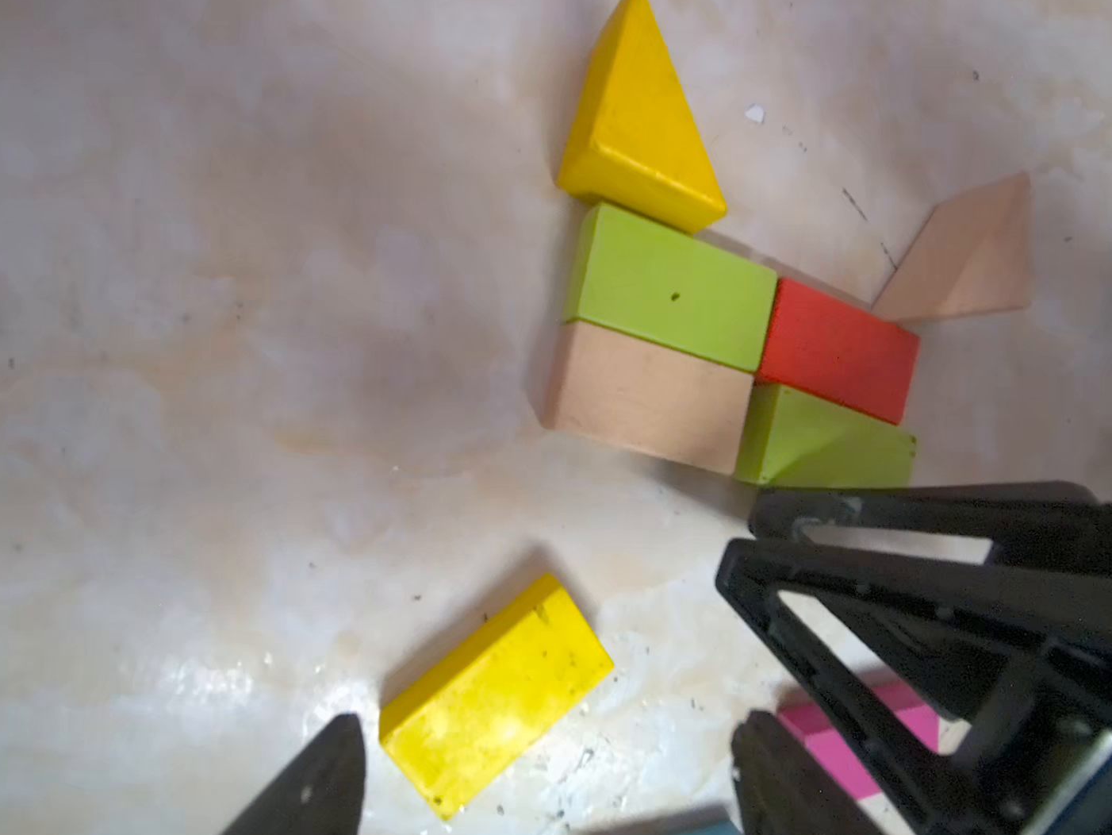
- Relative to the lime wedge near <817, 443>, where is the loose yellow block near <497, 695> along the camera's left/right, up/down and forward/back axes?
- 9.9 cm left / 6.4 cm down / 2.5 cm back.
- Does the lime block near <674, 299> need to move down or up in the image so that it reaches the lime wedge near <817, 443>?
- Down.
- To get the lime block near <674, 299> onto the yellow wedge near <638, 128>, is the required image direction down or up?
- Up.
